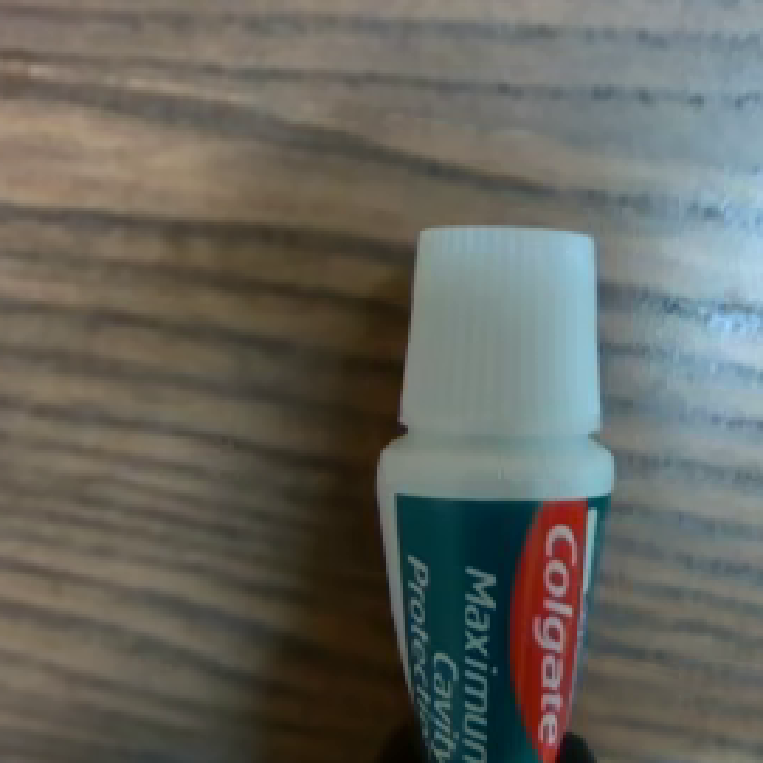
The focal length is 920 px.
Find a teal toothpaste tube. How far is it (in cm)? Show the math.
Pixel: (494, 471)
Endpoints: (392, 589), (589, 589)
Span in the image = 589 − 392 = 197 px
Physical span ≈ 1.7 cm
Depth = focal length × physical span ÷ span in the image = 920 × 1.7 ÷ 197 = 7.9 cm
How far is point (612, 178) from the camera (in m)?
0.095
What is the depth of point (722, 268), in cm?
9.5
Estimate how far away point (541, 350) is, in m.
0.076
